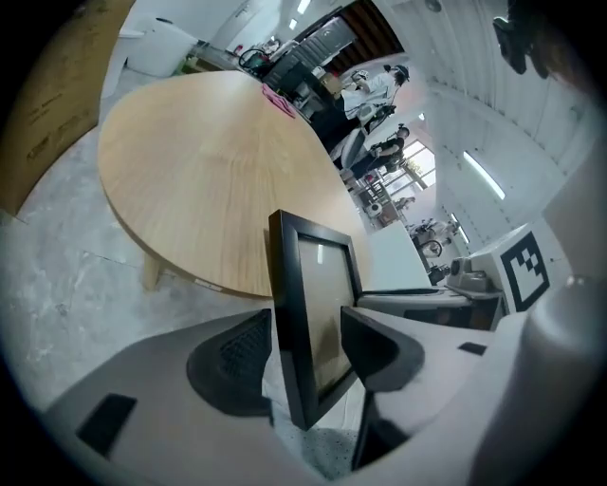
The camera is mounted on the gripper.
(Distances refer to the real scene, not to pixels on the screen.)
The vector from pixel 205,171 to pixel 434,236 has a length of 297.0 centimetres.
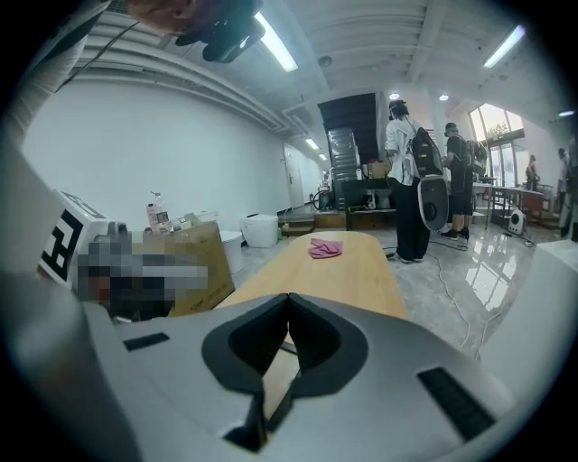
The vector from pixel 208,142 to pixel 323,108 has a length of 245.5 centimetres.
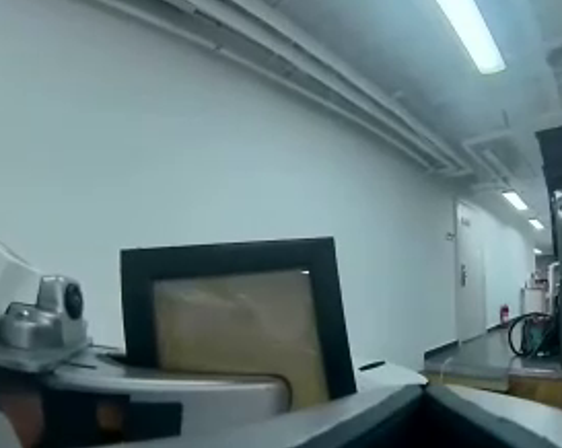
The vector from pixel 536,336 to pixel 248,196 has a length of 295.8 centimetres.
